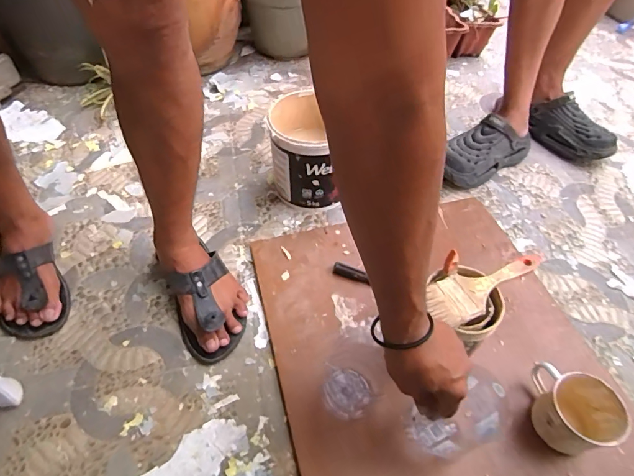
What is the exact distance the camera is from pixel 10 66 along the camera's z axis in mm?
1056

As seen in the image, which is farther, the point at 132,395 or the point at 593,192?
the point at 593,192

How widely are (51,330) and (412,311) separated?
0.61 m

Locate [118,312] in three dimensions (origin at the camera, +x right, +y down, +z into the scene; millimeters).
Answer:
(-351, 132, 692)

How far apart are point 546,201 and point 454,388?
664 mm

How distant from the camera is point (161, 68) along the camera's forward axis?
41.7 cm

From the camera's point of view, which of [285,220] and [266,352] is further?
[285,220]

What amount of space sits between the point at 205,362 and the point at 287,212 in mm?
347

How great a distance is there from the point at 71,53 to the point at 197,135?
813 millimetres

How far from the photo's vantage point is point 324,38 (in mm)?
237

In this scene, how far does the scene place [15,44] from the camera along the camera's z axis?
1.05 m

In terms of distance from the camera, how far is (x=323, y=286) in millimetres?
724

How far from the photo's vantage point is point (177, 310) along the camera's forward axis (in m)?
0.70

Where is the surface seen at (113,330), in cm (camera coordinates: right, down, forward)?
(-34.9, 15.8, 67.3)

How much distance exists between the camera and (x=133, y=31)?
1.260 ft

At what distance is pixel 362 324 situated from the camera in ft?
2.23

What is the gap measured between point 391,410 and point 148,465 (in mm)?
352

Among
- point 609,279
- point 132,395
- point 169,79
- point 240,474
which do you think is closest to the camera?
point 169,79

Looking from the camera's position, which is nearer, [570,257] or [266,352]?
[266,352]

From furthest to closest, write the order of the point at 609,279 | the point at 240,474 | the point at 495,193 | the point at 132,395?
the point at 495,193, the point at 609,279, the point at 132,395, the point at 240,474

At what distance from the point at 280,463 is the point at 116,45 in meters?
0.56

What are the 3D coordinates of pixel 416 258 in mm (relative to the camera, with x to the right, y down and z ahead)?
(86, 17, 344)

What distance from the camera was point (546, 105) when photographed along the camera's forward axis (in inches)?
39.84
